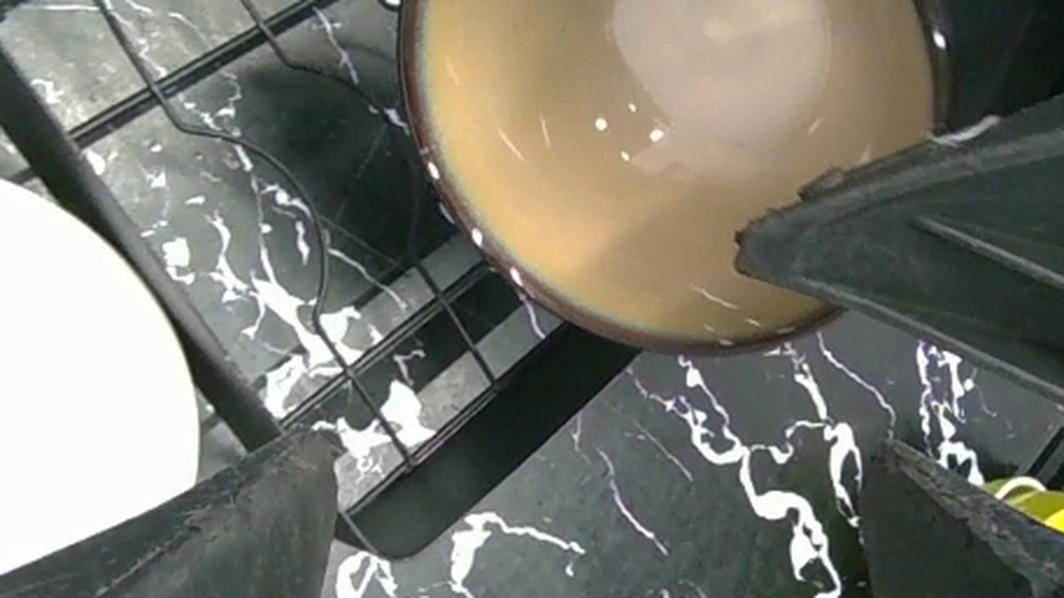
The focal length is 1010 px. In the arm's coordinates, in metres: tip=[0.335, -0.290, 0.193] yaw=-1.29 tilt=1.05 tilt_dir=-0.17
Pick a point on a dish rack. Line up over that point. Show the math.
Dish rack: pixel (452, 336)
Where the gripper would land: (230, 405)
Gap right in the picture ≈ 0.071 m
Gap up in the picture ≈ 0.021 m
Picture right, in the arm's axes = (cos(yaw), sin(yaw)) = (cos(-1.29), sin(-1.29)) = (0.277, -0.961)
Picture up, in the arm's axes = (-sin(yaw), cos(yaw)) = (0.961, 0.277)
Move = gap right * picture right + gap up * picture up = 0.071 * (0.277, -0.961) + 0.021 * (0.961, 0.277) = (0.040, -0.062) m
Target = tip + move = (0.335, -0.290) + (0.040, -0.062) = (0.375, -0.352) m
Distance to move = sqrt(0.040^2 + (-0.062)^2) = 0.074 m
Lined up to begin with (within 0.02 m)? 0.074 >= 0.02, so no
